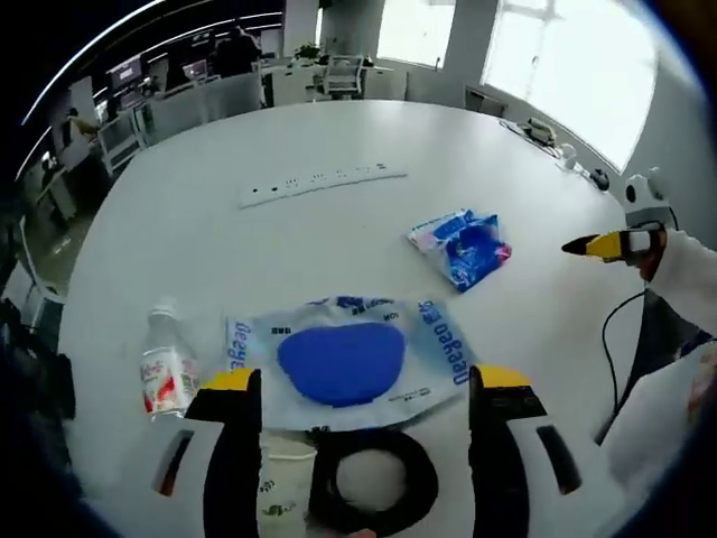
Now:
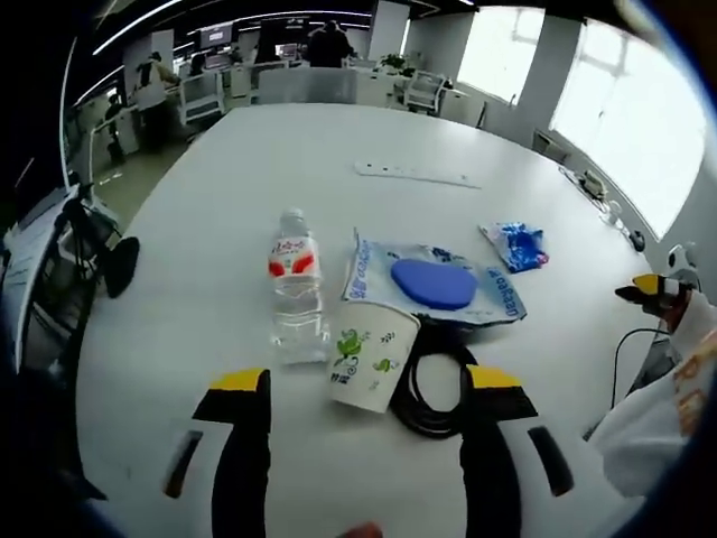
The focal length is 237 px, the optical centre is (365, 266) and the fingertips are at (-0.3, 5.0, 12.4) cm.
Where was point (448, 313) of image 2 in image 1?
[361, 410]
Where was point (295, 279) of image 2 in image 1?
[163, 415]
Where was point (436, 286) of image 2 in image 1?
[343, 368]
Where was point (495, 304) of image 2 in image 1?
[435, 371]
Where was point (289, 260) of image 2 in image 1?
[153, 391]
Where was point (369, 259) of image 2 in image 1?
[246, 351]
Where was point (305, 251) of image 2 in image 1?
[163, 376]
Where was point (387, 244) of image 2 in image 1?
[270, 317]
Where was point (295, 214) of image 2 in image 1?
[159, 311]
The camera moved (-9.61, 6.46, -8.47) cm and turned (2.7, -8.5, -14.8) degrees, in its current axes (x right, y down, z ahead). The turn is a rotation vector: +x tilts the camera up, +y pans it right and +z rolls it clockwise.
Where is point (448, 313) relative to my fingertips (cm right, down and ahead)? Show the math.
Same point in image 1: (361, 410)
Lens distortion: too large to triangulate
Depth ≈ 23.5 cm
Right of the camera ≈ 8.7 cm
Down from the camera ≈ 4.9 cm
Offset = (right, down, depth) - fingertips = (8.7, 4.9, 23.5) - (-0.3, 5.0, 12.4) = (9.0, -0.1, 11.1) cm
Would the fingertips close on that exact spot? no
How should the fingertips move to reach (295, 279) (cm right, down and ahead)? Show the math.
Same point in image 1: (163, 415)
Lens distortion: too large to triangulate
Depth ≈ 20.2 cm
Right of the camera ≈ -6.2 cm
Down from the camera ≈ 1.2 cm
Offset = (right, down, depth) - fingertips = (-6.2, 1.2, 20.2) - (-0.3, 5.0, 12.4) = (-5.9, -3.8, 7.8) cm
Would the fingertips close on that exact spot? no
